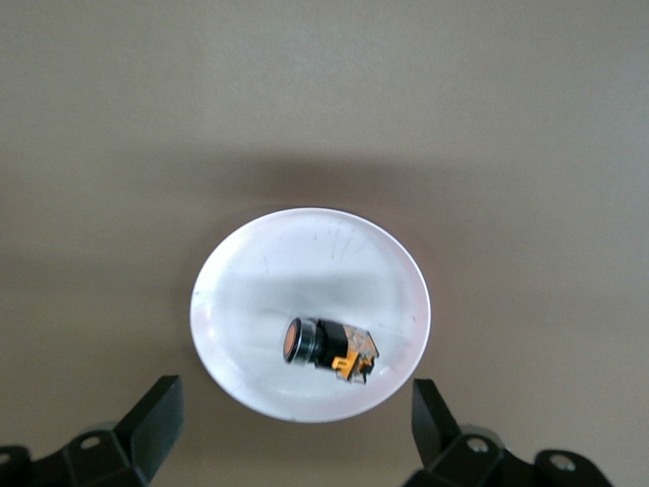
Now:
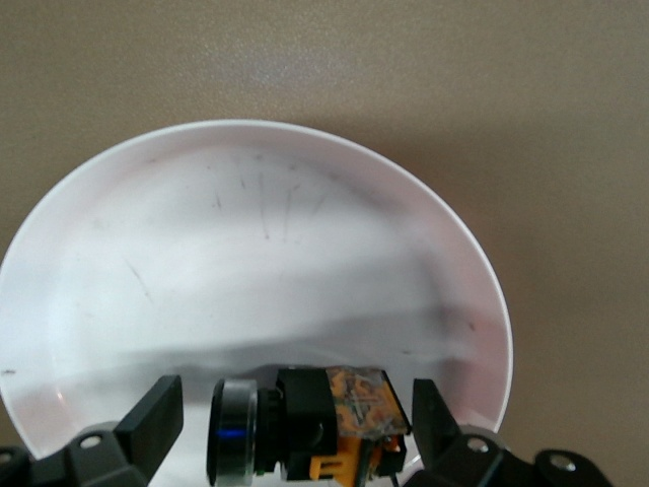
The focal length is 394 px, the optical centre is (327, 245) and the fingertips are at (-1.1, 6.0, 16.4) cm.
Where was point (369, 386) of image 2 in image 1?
[361, 336]
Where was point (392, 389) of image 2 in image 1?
[372, 339]
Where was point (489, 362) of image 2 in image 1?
[417, 337]
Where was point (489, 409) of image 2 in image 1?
[412, 359]
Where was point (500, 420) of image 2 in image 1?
[415, 366]
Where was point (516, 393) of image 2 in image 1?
[426, 356]
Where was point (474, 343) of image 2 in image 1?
[412, 327]
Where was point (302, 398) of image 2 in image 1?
[334, 333]
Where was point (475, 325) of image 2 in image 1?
[415, 318]
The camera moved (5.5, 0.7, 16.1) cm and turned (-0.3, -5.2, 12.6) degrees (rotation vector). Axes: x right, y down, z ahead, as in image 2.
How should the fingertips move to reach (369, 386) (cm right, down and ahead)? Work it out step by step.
In image 1: (361, 336)
Lens distortion: small
Without the rotation = (361, 336) rotated by (0.3, 5.2, -12.6) degrees = (416, 321)
Shift in y = 321 − 386 = -65 px
Pixels from centre = 321 − 245 = 76 px
Depth = (focal length × move down − pixels from centre × move ahead) ÷ shift = (394 × 0.7 − 76 × 16.1) ÷ (-65) = (275.8 − 1223.6) ÷ (-65) = -947.8 ÷ (-65) = 14.6 cm
Right of the camera = (x − centre x) × depth ÷ focal length = (369 − 327) × 14.6 ÷ 394 = 1.6 cm
Down from the camera = (y − centre y) × depth ÷ focal length = (386 − 245) × 14.6 ÷ 394 = 5.2 cm
From the fingertips = (right, down, depth) − fingertips = (1.6, 5.2, 14.6) − (-1.1, 6.0, 16.4) = (2.7, -0.8, -1.8) cm
If I closed now, would that point be between the fingertips? maybe
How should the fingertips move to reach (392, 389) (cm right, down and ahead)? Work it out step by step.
In image 1: (372, 339)
Lens distortion: small
Without the rotation = (372, 339) rotated by (0.3, 5.2, -12.6) degrees = (428, 322)
Shift in y = 322 − 389 = -67 px
Pixels from centre = 322 − 245 = 77 px
Depth = (focal length × move down − pixels from centre × move ahead) ÷ shift = (394 × 0.7 − 77 × 16.1) ÷ (-67) = (275.8 − 1239.7) ÷ (-67) = -963.9 ÷ (-67) = 14.4 cm
Right of the camera = (x − centre x) × depth ÷ focal length = (392 − 327) × 14.4 ÷ 394 = 2.4 cm
Down from the camera = (y − centre y) × depth ÷ focal length = (389 − 245) × 14.4 ÷ 394 = 5.3 cm
From the fingertips = (right, down, depth) − fingertips = (2.4, 5.3, 14.4) − (-1.1, 6.0, 16.4) = (3.5, -0.7, -2.0) cm
If I closed now, would that point be between the fingertips? maybe
